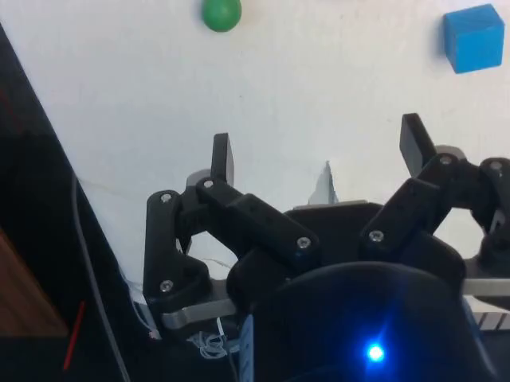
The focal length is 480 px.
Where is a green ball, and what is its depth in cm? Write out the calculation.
Position in the image: (220, 13)
Edge pixels: (201, 16), (241, 16)
Apparent size = 241 − 201 = 40 px
Actual size ≈ 4.2 cm
Depth = focal length × actual size / apparent size = 480 × 4.2 / 40 = 50.4 cm
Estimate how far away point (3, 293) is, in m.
1.02
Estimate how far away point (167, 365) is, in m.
1.11
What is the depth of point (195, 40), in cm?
56.7
